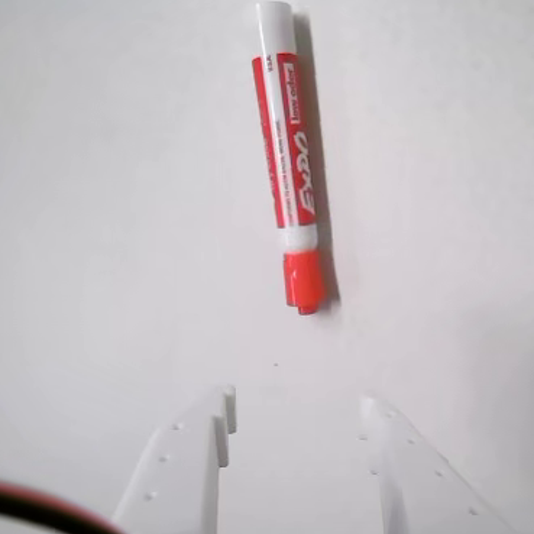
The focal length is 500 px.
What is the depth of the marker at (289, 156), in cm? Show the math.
Physical size ≈ 1.7 cm
Endpoints: (267, 160), (309, 154)
Size in the image = √((309 − 267)² + (160 − 154)²) = 42 px
Distance = focal length × physical size ÷ size in the image = 500 × 1.7 ÷ 42 = 20.2 cm
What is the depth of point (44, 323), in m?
0.300
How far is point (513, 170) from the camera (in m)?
0.187
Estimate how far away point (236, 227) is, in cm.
23.4
